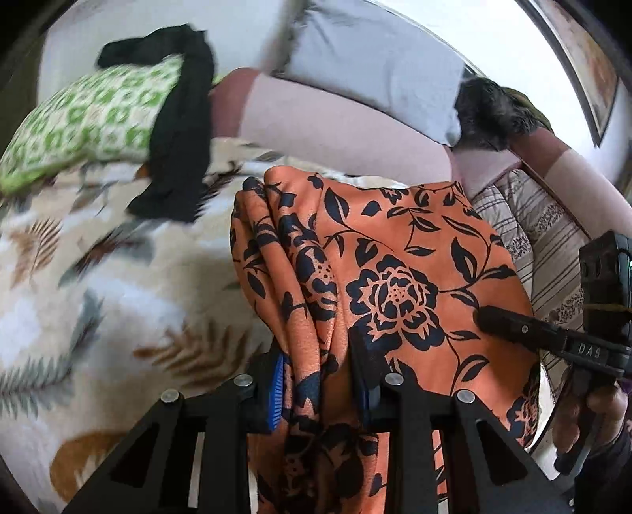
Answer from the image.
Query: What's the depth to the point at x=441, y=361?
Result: About 13.6 centimetres.
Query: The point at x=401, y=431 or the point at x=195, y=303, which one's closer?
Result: The point at x=401, y=431 is closest.
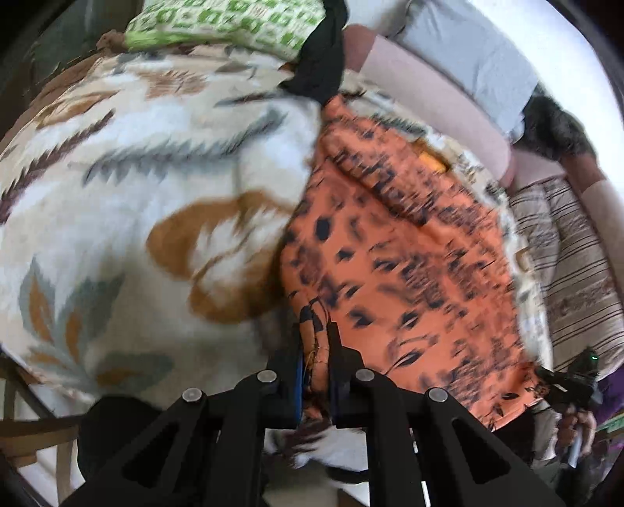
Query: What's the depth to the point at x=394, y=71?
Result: About 45.2 centimetres.
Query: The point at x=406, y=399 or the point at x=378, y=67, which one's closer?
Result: The point at x=406, y=399 is closest.
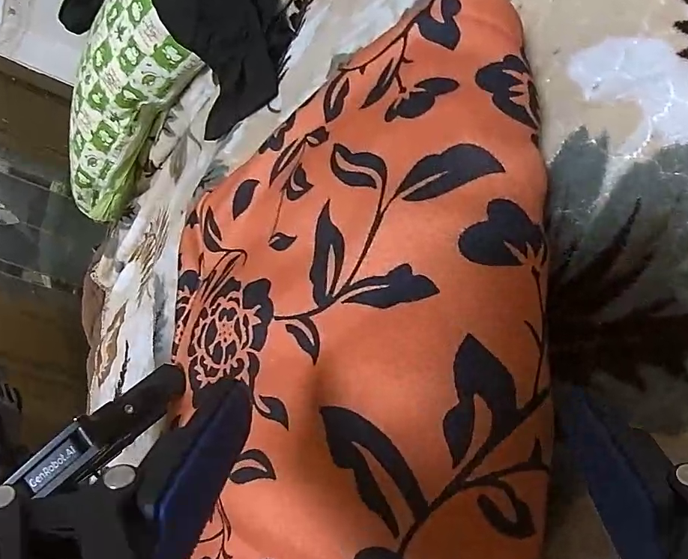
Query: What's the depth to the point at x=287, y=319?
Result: About 17.7 centimetres.
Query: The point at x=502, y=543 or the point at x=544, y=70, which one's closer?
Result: The point at x=502, y=543 is closest.
